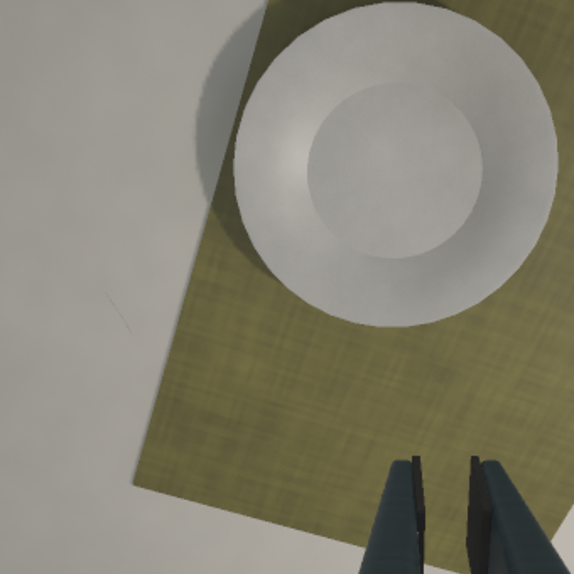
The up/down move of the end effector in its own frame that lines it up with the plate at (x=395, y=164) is 0.021 meters up.
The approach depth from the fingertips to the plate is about 0.242 meters.
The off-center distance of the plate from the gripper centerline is 0.003 meters to the left.
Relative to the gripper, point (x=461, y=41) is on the right.
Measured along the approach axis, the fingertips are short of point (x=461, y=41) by 0.230 meters.
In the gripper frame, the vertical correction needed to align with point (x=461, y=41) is 0.077 meters up.
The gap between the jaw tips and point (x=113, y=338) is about 0.304 meters.
